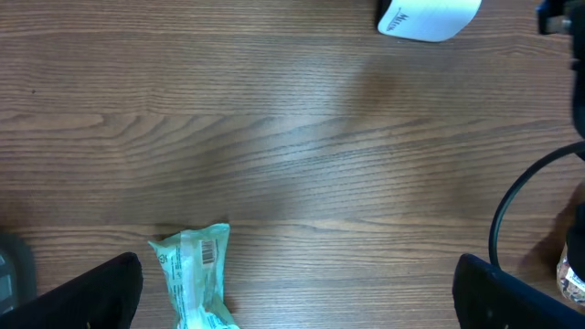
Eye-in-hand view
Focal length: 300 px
Depth-wise, of the point at (143, 79) and the point at (534, 281), the nearer is the point at (143, 79).
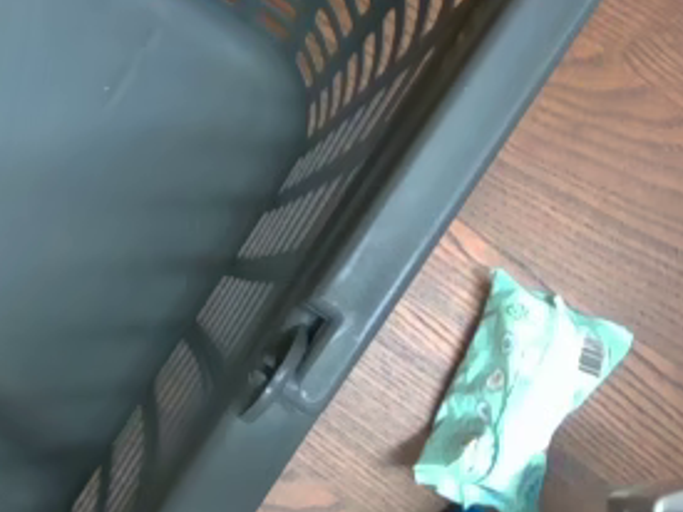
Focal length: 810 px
Depth-wise, of the point at (286, 41) and the point at (574, 461), the nearer is the point at (286, 41).
